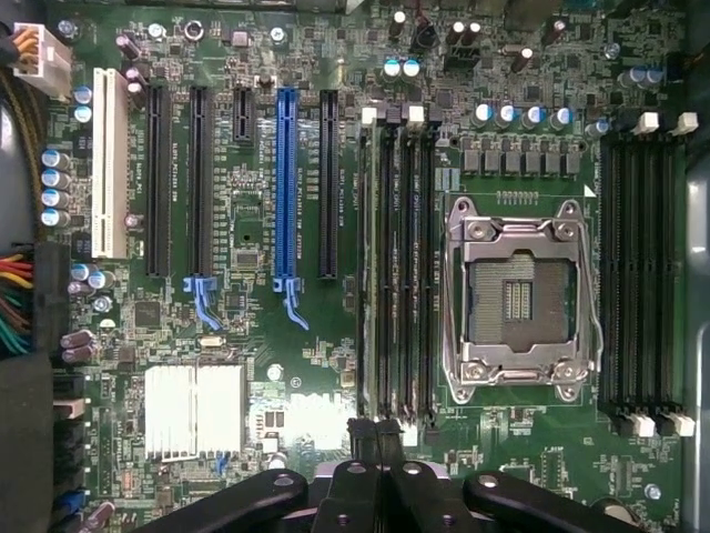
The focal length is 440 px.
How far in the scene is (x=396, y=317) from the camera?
0.716 ft

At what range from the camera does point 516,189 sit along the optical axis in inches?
8.78

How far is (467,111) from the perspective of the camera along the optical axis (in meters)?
0.222

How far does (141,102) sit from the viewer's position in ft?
0.687

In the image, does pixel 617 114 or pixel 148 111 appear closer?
pixel 148 111

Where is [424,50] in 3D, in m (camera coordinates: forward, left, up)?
(0.220, -0.036, 0.112)

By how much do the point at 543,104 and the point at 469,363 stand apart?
0.138m

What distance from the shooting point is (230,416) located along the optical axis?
0.677 ft

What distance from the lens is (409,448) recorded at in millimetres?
219

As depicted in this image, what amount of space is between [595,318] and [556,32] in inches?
5.68

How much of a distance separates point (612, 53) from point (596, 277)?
11.7cm

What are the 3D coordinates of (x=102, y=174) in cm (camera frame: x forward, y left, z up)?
(19.8, 11.5, 4.4)

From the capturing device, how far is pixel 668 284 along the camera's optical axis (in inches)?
8.84

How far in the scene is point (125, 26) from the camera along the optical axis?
0.695 ft

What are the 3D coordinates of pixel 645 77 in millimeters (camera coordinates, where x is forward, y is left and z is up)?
(220, -148, 99)

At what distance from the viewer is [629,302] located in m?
0.224

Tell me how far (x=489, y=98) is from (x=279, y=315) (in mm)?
154

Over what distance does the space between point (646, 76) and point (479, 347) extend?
162mm

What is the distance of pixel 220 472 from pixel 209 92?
186mm
